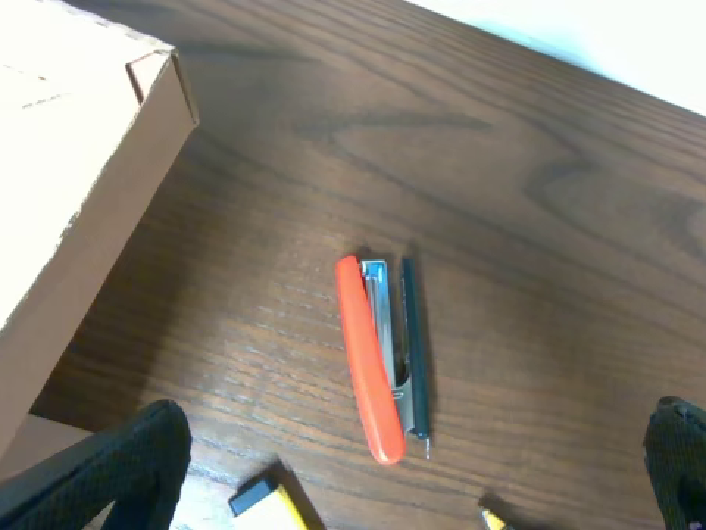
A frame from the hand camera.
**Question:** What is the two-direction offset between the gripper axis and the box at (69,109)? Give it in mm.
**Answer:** 125 mm left, 50 mm up

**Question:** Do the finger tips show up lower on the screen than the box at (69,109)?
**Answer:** yes

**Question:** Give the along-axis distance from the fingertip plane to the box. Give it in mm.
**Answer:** 107 mm

